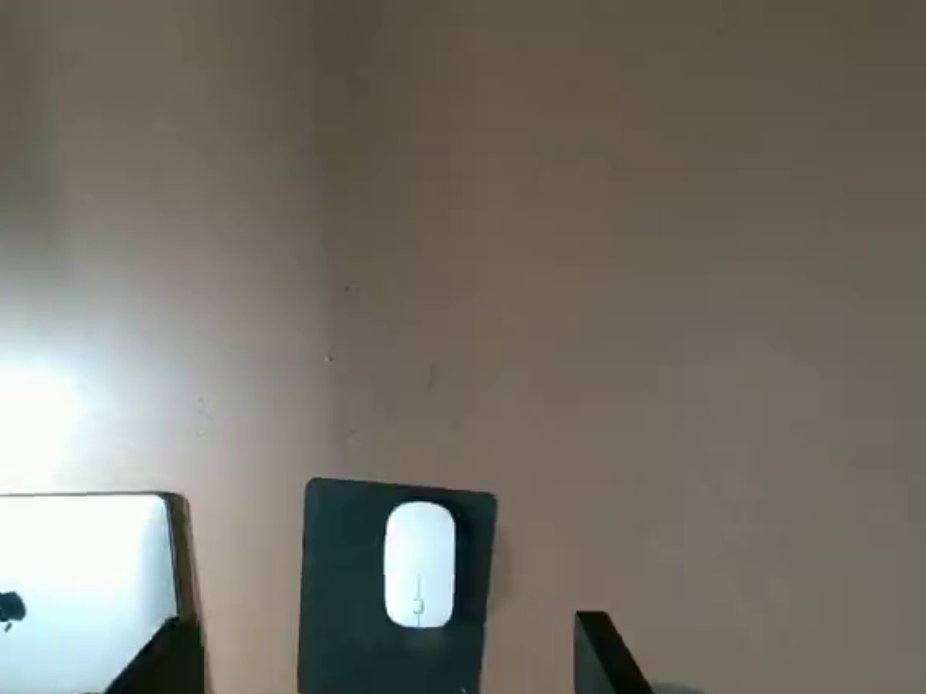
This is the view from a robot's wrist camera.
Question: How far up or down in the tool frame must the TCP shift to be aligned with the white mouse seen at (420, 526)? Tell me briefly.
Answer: Move 3.8 in down.

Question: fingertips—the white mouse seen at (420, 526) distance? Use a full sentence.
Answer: The gap between the jaw tips and the white mouse seen at (420, 526) is about 14.6 in.

